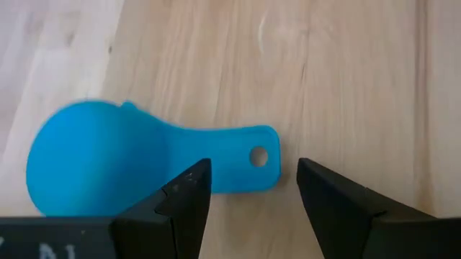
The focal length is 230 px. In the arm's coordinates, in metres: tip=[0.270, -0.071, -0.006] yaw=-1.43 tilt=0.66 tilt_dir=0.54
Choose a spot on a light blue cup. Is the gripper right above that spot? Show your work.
Light blue cup: at (108, 167)
Spot straight below the gripper: (257, 173)
Error right in the picture ~ -0.064 m
Error up in the picture ~ 0.003 m
Picture right, in the arm's axes = (cos(yaw), sin(yaw)) = (cos(-1.43), sin(-1.43)) = (0.140, -0.990)
Picture up, in the arm's axes = (-sin(yaw), cos(yaw)) = (0.990, 0.140)
Move = error right * picture right + error up * picture up = -0.064 * (0.140, -0.990) + 0.003 * (0.990, 0.140) = (-0.006, 0.064) m
New position = tip + move = (0.270, -0.071) + (-0.006, 0.064) = (0.264, -0.007) m
Length of the move = sqrt((-0.006)**2 + 0.064**2) = 0.064 m
Lined up (within 0.02 m)? 0.064 >= 0.02, so no
